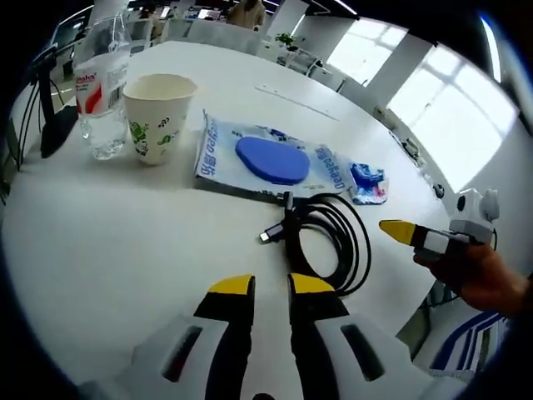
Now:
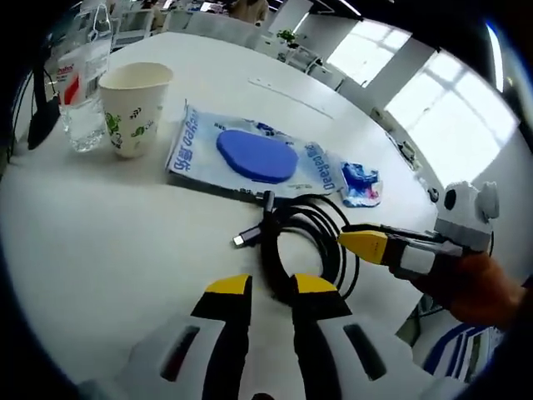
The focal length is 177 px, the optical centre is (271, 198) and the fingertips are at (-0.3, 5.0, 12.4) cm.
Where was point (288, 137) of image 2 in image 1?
[300, 141]
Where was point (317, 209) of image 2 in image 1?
[332, 207]
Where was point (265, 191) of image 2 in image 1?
[284, 192]
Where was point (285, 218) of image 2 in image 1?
[304, 216]
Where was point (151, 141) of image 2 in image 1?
[174, 148]
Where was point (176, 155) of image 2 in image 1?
[201, 161]
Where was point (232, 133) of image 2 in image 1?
[249, 140]
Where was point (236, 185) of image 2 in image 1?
[258, 187]
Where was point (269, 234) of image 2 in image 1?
[290, 231]
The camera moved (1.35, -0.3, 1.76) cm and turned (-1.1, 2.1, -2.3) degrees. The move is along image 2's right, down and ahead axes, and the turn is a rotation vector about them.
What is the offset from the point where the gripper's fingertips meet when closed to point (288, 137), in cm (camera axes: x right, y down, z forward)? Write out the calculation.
Same point in image 1: (300, 141)
Lens distortion: small
Corrected for the turn = (300, 141) rotated by (1.1, -2.1, 2.3) degrees = (296, 139)
Disparity in x = 296 − 288 = 8 px, too small to triangulate
Estimated depth ≈ 25.6 cm
Right of the camera ≈ 2.6 cm
Down from the camera ≈ -9.3 cm
Offset = (right, down, depth) − fingertips = (2.6, -9.3, 25.6) − (-0.3, 5.0, 12.4) = (2.9, -14.3, 13.2) cm
Would closing now pinch that exact spot? no
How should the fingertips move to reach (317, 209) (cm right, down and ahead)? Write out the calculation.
Same point in image 1: (332, 207)
Lens distortion: small
Corrected for the turn = (332, 207) rotated by (1.1, -2.1, 2.3) degrees = (324, 206)
Disparity in x = 324 − 317 = 7 px, too small to triangulate
Estimated depth ≈ 20.3 cm
Right of the camera = (x − centre x) × depth ÷ focal length = (317 − 271) × 20.3 ÷ 177 = 5.3 cm
Down from the camera = (y − centre y) × depth ÷ focal length = (209 − 198) × 20.3 ÷ 177 = 1.3 cm
Offset = (right, down, depth) − fingertips = (5.3, 1.3, 20.3) − (-0.3, 5.0, 12.4) = (5.6, -3.7, 7.9) cm
Would closing now pinch that exact spot? no
